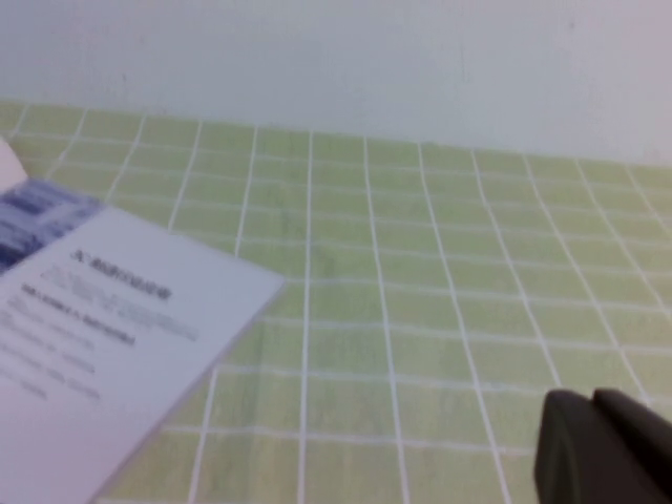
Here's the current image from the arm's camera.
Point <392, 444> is 0.000 m above the table.
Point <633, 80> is 0.077 m above the table.
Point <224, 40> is 0.069 m above the table.
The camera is 0.253 m above the table.
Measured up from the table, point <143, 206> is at 0.000 m.
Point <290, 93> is 0.033 m above the table.
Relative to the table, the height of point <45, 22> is 0.066 m.
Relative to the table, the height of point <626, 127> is 0.036 m.
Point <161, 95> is 0.018 m above the table.
